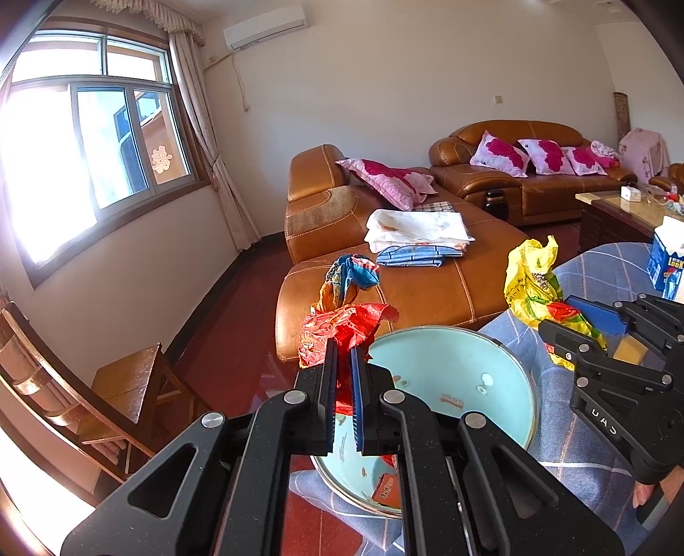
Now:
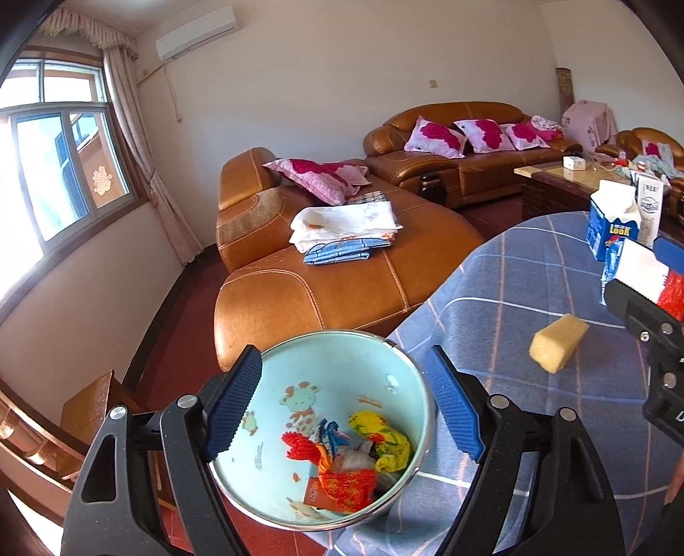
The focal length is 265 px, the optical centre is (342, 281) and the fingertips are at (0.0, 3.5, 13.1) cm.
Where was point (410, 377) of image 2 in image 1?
[512, 376]
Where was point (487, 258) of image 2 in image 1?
[571, 276]
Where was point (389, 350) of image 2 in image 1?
[495, 349]
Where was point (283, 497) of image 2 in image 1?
[359, 491]
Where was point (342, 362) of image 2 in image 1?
[439, 359]
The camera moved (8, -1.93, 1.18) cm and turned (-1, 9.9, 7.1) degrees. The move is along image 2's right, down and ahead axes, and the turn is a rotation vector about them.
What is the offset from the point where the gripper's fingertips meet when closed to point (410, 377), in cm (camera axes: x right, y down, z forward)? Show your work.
Match in image 1: (512, 376)
Lens distortion: too large to triangulate
Estimated depth ≈ 23.6 cm
Right of the camera ≈ 6.5 cm
Down from the camera ≈ 9.2 cm
From the fingertips = (right, down, depth) − fingertips = (6.5, 9.2, 23.6) − (0.0, 3.5, 13.1) = (6.5, 5.7, 10.5) cm
Would closing now pinch that exact spot? no
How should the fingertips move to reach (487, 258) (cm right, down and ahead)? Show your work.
Match in image 1: (571, 276)
Lens distortion: too large to triangulate
Estimated depth ≈ 30.6 cm
Right of the camera ≈ 18.8 cm
Down from the camera ≈ -2.9 cm
From the fingertips = (right, down, depth) − fingertips = (18.8, -2.9, 30.6) − (0.0, 3.5, 13.1) = (18.8, -6.4, 17.5) cm
Would closing now pinch that exact spot? no
